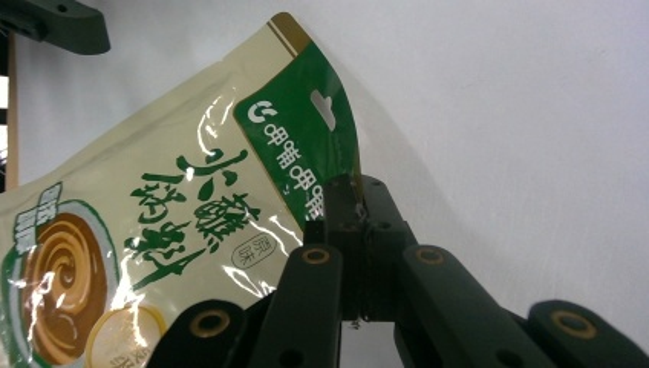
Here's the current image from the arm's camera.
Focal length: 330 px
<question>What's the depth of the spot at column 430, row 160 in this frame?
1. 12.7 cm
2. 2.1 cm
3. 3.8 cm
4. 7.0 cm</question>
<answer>1</answer>
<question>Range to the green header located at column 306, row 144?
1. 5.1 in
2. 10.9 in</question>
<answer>1</answer>
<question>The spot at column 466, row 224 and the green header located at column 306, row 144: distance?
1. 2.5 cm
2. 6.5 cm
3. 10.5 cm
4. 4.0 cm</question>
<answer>2</answer>
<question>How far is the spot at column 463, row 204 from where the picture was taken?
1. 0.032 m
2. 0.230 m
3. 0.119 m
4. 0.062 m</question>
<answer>3</answer>
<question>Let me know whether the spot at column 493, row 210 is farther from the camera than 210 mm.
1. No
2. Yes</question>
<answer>1</answer>
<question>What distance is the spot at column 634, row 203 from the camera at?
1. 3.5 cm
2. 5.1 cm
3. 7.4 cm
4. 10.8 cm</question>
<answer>4</answer>
